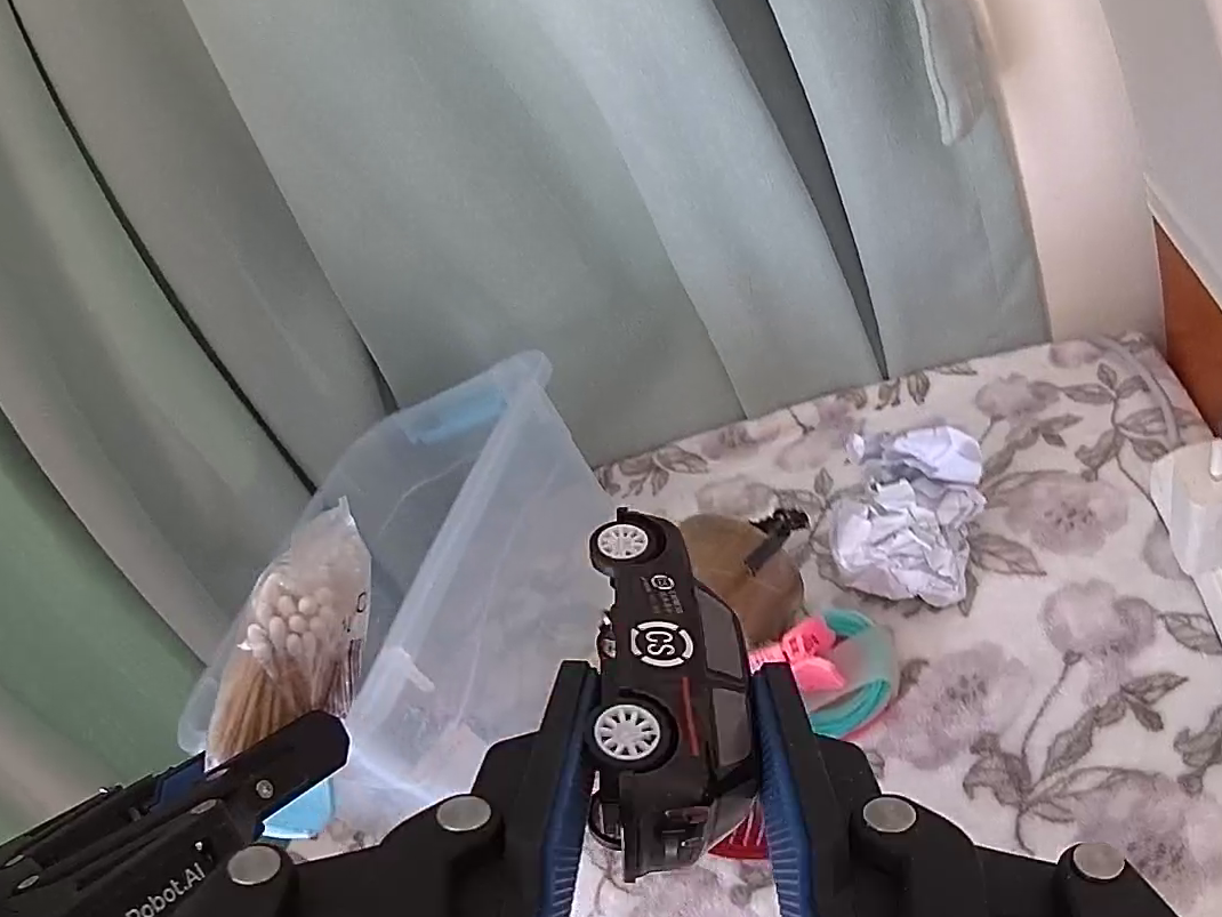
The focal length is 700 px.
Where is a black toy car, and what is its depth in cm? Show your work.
Position in the image: (672, 674)
Edge pixels: (599, 695), (750, 691)
Apparent span = √((750 - 599)² + (695 - 691)²) = 151 px
Real span ≈ 2.5 cm
Distance from the camera = focal length × real span / apparent span = 700 × 2.5 / 151 = 11.6 cm
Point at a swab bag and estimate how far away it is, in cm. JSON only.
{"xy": [300, 640], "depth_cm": 20.0}
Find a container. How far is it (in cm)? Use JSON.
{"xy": [472, 548], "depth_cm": 33.8}
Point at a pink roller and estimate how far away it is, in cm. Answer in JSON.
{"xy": [809, 640], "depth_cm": 32.5}
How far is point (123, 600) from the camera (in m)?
0.42
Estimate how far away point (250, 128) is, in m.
0.36
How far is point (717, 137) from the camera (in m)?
0.36
